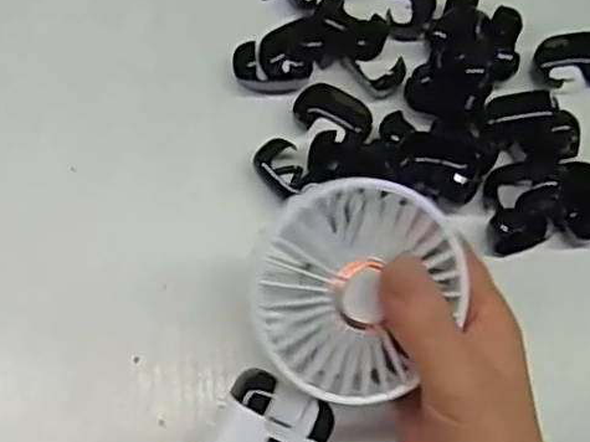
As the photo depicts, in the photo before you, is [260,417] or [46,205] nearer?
[260,417]

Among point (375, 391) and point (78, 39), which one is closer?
point (375, 391)

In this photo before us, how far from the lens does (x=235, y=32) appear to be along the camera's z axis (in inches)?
17.34

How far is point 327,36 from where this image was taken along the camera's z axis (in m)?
0.428

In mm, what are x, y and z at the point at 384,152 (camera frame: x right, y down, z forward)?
(48, -37, 408)

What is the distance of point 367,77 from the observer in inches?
16.96

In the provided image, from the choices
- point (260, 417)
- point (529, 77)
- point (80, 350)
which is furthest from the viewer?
point (529, 77)

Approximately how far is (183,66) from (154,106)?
0.097 feet

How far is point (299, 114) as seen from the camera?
0.413 metres

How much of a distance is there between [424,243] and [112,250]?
0.587ft

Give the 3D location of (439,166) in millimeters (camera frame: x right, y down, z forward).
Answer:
(75, -28, 396)

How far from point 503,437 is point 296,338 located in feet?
0.287

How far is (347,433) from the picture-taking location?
1.175ft

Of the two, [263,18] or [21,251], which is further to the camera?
[263,18]

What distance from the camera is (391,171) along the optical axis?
400 mm

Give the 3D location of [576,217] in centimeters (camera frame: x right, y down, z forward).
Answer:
(14.8, -0.1, 39.7)

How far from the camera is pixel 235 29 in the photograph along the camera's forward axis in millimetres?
440

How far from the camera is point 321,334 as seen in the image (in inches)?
11.14

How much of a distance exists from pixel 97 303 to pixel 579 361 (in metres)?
0.253

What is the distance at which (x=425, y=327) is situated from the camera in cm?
27.0

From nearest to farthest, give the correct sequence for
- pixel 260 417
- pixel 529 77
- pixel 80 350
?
pixel 260 417 → pixel 80 350 → pixel 529 77

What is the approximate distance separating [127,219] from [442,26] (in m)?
0.203

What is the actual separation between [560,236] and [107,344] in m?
0.246
